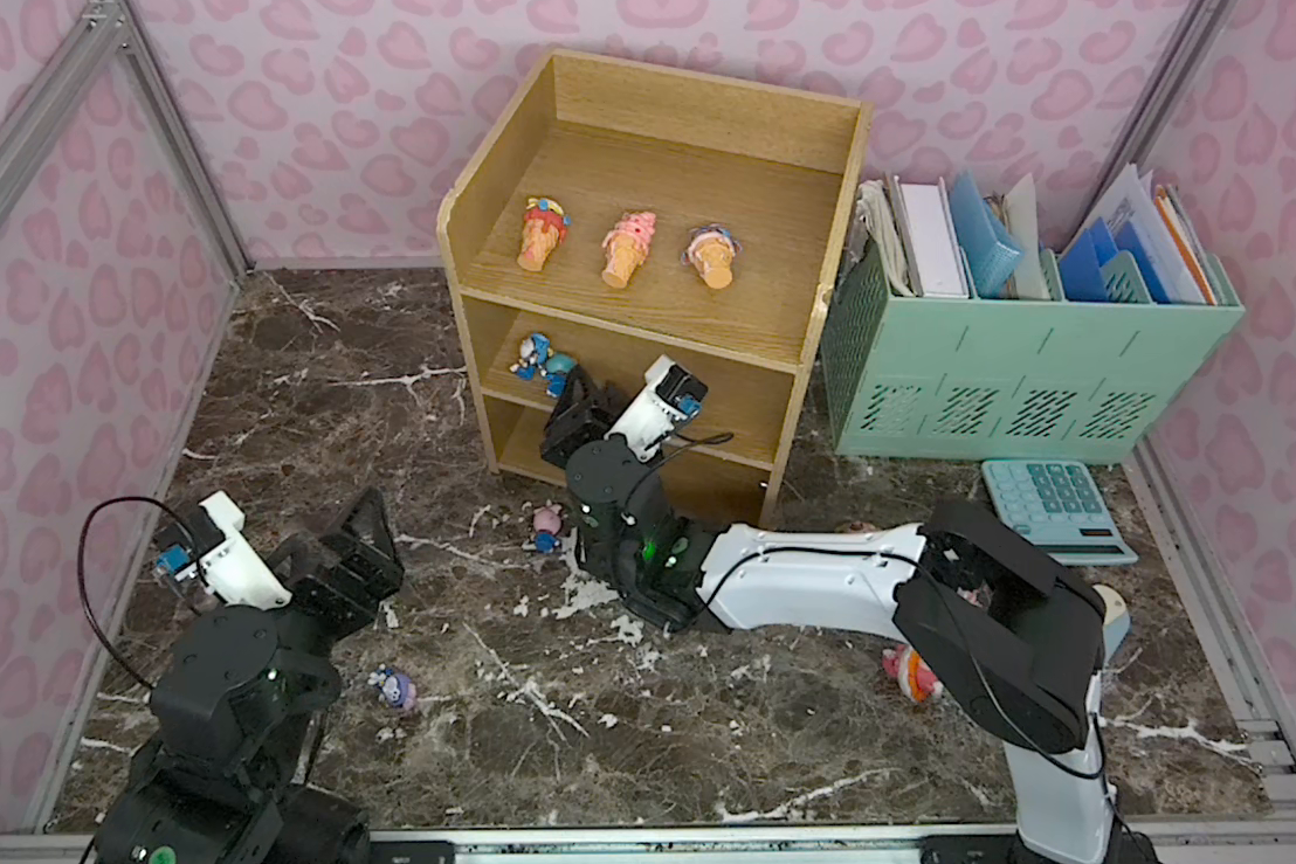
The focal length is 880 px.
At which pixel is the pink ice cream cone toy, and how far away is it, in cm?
(624, 247), 75.7 cm
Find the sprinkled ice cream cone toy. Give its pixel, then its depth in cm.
(546, 225), 77.2 cm
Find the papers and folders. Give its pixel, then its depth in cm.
(946, 237), 88.1 cm
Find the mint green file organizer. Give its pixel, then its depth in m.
(910, 375), 0.909 m
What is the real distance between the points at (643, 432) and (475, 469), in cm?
33.3
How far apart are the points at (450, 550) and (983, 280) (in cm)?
63.4
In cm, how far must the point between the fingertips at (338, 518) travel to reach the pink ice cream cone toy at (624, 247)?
32.6
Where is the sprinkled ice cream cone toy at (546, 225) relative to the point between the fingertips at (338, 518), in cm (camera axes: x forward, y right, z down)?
6.6, 16.3, -24.5
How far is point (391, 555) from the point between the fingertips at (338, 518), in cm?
9.0
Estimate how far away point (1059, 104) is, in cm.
108.8
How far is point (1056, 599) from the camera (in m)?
0.53
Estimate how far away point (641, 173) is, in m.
0.87
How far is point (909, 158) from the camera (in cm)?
115.6
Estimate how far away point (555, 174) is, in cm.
86.7
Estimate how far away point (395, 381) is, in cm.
111.2
